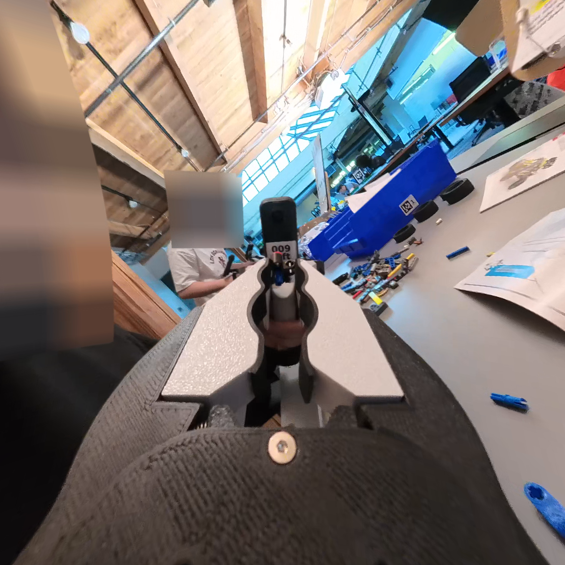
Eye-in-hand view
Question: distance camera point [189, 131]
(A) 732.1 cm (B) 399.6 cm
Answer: B

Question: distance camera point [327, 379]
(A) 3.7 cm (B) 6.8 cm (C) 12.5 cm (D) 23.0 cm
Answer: B

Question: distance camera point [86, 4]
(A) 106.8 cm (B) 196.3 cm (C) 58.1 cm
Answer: B

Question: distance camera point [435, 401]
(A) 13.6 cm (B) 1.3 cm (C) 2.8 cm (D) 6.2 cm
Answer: D

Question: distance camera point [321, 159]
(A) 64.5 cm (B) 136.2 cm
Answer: B

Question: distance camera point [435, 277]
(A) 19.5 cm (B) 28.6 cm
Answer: B

